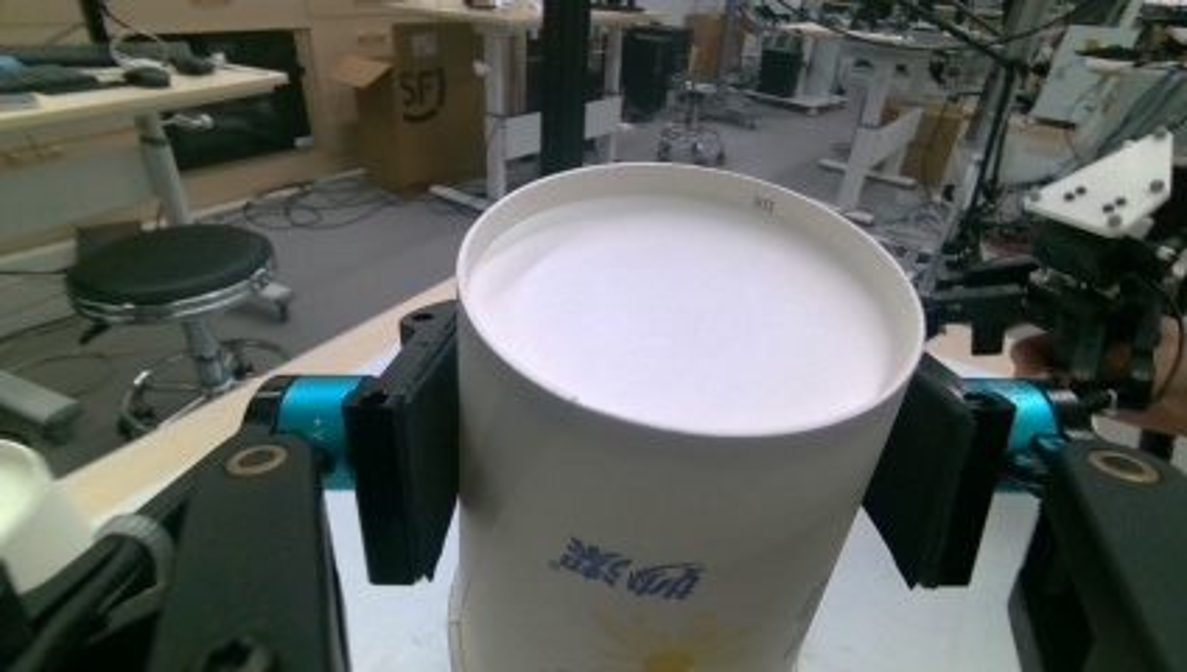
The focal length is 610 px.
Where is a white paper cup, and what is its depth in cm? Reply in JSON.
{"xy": [690, 331], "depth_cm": 8.1}
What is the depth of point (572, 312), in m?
0.08
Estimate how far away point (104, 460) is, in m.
0.39
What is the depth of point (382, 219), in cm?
238.8
